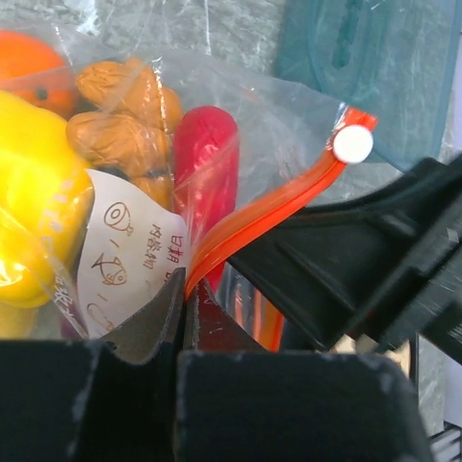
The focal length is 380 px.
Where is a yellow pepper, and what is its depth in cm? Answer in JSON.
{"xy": [11, 192], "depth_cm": 17.1}
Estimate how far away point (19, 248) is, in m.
0.171
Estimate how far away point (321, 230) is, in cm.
17.2
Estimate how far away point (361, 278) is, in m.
0.166
